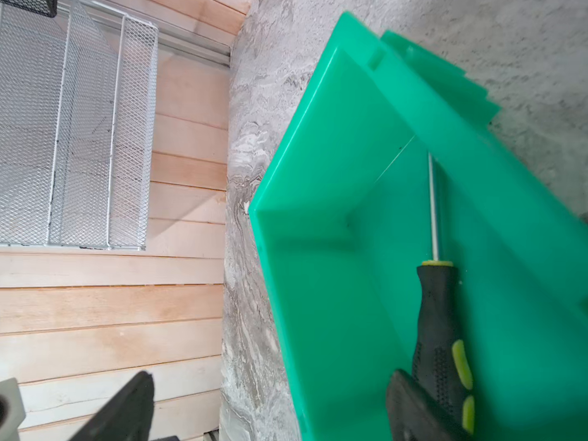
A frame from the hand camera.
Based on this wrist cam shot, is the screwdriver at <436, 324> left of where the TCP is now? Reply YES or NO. NO
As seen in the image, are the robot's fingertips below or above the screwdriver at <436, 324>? below
